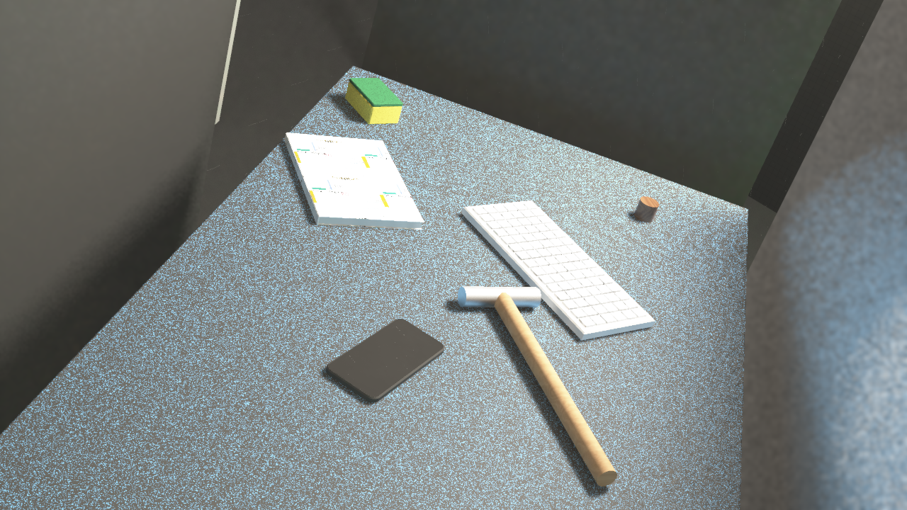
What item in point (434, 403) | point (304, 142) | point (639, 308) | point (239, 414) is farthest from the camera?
point (304, 142)

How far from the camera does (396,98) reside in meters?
1.833

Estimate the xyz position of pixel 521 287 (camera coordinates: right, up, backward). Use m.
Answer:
(0.091, -0.043, -1.491)

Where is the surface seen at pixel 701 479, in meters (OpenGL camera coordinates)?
(0.287, -0.260, -1.300)

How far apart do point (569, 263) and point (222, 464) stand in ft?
2.122

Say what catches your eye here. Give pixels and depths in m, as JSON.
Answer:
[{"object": "cylinder", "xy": [646, 209], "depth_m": 1.782}, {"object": "book", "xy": [351, 183], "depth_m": 1.618}]

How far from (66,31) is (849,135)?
1091 mm

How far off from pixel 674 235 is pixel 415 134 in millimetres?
448

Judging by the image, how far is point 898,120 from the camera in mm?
1408

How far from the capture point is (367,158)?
1.692 metres

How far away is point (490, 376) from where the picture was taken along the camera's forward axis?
1.353 m

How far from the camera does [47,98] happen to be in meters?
1.437

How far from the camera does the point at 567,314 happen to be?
4.876ft

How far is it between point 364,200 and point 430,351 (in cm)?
32.3

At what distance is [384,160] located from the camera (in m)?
1.701

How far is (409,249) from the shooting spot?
153.9 cm

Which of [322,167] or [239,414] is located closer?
[239,414]

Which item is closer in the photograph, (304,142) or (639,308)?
(639,308)
